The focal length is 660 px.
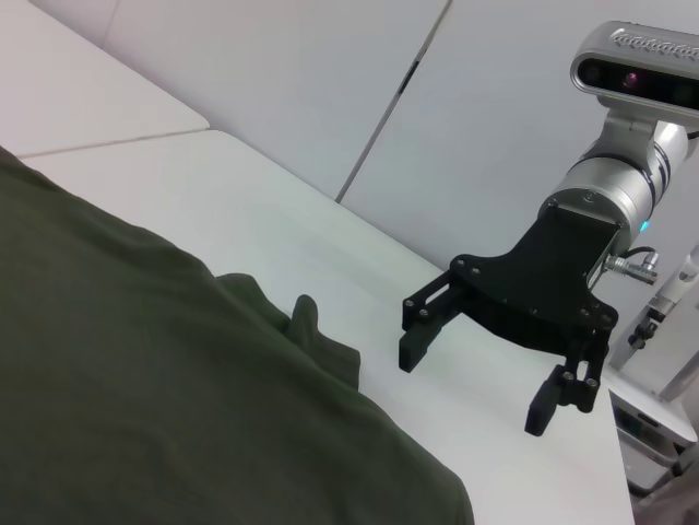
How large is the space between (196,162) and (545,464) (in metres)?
0.472

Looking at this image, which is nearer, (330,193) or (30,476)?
(30,476)

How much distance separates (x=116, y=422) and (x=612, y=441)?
0.507m

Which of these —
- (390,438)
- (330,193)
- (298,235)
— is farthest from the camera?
(330,193)

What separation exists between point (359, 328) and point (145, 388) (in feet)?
0.808

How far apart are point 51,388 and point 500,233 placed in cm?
59.7

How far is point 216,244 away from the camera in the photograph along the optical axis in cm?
60.2

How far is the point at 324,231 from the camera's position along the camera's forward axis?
30.19 inches

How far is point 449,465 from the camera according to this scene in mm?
494

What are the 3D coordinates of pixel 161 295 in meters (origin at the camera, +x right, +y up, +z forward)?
(-0.130, -0.021, 0.479)

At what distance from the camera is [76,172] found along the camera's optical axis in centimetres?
58.5

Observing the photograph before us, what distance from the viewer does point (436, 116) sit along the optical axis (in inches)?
31.98

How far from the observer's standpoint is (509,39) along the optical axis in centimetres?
76.3

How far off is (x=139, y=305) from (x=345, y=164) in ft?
1.496

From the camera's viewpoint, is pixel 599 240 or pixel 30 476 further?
pixel 599 240

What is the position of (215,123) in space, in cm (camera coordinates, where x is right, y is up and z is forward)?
(-16.8, 19.2, 89.2)

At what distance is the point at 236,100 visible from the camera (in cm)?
87.8

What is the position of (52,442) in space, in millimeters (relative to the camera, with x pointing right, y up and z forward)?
(-144, -87, 334)

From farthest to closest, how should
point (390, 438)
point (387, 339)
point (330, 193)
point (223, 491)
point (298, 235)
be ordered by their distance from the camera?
point (330, 193) → point (298, 235) → point (387, 339) → point (390, 438) → point (223, 491)

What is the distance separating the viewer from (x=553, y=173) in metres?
0.790

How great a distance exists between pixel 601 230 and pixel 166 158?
0.469 m

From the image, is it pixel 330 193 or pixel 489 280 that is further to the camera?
pixel 330 193

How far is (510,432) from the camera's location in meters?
0.584
